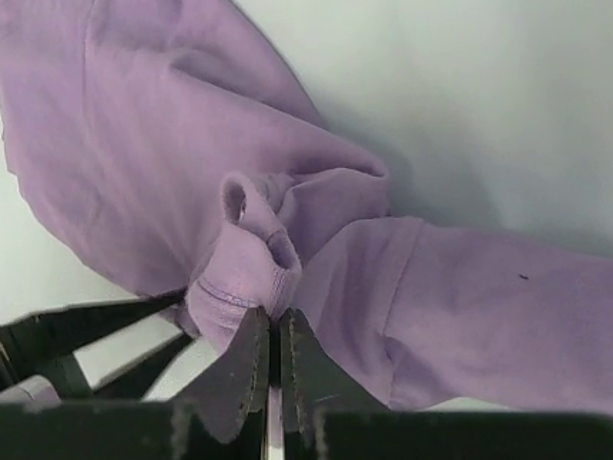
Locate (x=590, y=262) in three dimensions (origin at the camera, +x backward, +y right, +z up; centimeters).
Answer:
(-20.1, 10.1, -1.2)

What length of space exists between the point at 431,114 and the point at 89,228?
26.1 centimetres

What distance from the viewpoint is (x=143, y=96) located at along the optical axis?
0.321 m

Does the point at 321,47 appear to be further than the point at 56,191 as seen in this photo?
No

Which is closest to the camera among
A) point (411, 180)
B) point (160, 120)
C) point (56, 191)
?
point (411, 180)

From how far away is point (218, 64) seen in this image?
0.298 meters

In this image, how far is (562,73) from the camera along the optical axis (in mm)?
209

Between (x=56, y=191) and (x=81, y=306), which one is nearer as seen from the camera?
(x=81, y=306)

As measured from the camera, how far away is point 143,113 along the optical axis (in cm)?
32.5

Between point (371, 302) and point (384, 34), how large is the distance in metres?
0.117

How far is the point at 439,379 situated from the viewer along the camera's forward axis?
219 millimetres

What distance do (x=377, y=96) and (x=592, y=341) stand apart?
13.3 centimetres

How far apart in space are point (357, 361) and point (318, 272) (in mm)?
37

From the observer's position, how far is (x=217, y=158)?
29.1cm

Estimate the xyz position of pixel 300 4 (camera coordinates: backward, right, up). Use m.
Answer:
(-0.270, -0.003, 0.108)

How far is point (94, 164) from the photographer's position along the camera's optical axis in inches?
14.91

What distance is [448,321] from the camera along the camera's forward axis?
0.214 meters

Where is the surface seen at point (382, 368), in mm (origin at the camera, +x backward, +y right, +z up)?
(-216, 29, -54)

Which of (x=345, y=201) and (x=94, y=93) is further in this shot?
(x=94, y=93)

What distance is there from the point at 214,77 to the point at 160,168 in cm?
6.5

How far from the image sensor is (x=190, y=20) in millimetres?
312

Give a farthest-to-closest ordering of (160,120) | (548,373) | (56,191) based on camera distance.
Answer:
(56,191) → (160,120) → (548,373)

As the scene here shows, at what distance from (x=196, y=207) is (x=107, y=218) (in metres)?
0.102
